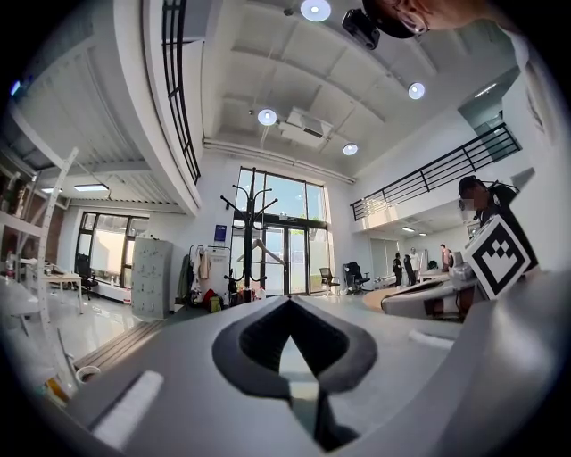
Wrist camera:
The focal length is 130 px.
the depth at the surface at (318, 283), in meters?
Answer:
4.47
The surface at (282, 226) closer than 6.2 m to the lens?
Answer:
yep
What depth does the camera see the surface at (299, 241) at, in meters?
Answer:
4.57
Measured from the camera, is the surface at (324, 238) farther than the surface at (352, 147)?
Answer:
yep
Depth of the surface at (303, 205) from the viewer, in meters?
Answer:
4.89
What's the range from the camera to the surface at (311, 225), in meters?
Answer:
4.80
